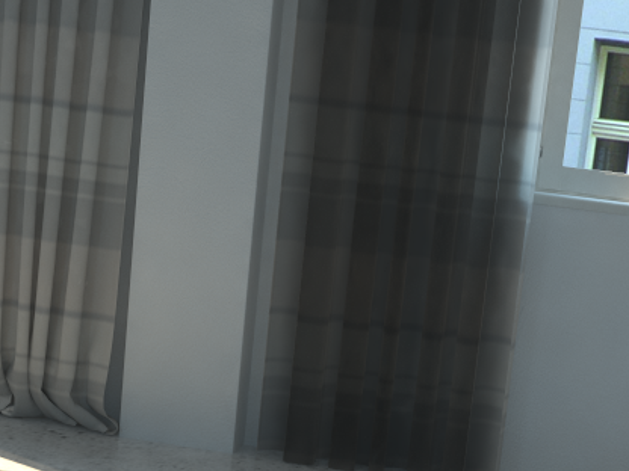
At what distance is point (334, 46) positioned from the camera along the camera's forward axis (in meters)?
4.05

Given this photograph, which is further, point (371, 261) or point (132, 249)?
point (132, 249)

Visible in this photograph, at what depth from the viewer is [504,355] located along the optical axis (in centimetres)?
411

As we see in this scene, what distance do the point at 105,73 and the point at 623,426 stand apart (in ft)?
6.32

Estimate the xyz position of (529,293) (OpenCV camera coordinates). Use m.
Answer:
(0.66, 0.18, 4.09)

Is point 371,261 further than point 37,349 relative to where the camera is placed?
No

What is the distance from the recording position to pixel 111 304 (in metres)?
4.30

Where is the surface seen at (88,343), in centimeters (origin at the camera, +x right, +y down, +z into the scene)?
(-71, 35, 437)

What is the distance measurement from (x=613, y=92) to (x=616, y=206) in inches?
14.2

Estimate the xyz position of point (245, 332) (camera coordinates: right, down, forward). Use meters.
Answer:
(-0.21, 0.31, 4.22)

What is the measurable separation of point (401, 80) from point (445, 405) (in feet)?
3.31

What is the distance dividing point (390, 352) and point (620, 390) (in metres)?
0.72

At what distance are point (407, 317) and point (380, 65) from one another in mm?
776

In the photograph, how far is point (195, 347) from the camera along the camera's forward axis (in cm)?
424

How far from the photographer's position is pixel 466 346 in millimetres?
4019

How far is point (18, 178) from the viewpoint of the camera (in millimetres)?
4405

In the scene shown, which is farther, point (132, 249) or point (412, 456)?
point (132, 249)

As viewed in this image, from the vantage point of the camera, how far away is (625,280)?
13.2 feet

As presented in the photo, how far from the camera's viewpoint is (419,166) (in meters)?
4.12

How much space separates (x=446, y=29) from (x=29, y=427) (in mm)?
1802

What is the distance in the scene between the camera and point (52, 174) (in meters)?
4.30
